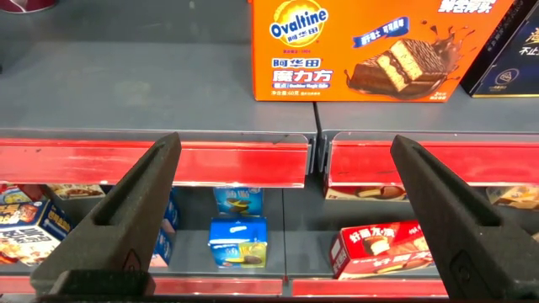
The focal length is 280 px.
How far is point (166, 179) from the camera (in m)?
0.105
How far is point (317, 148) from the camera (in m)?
0.240
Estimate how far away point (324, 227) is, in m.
0.614
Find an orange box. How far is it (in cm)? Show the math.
Location: (370, 50)
Endpoints: (252, 51), (479, 51)
Apparent size = 479 - 252 = 227 px
Actual size ~ 17.9 cm
Depth = focal length * actual size / apparent size = 280 * 17.9 / 227 = 22.1 cm
